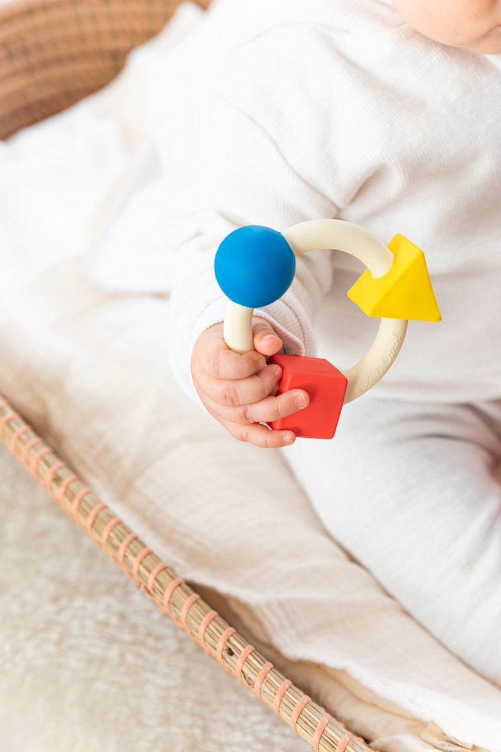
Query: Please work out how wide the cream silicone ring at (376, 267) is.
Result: I'd estimate 84 mm.
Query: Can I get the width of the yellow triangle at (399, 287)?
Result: Somewhere near 38 mm.
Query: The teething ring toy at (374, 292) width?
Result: My estimate is 101 mm.
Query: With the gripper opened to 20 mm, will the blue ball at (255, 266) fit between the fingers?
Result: No.
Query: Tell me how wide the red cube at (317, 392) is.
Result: Approximately 40 mm.
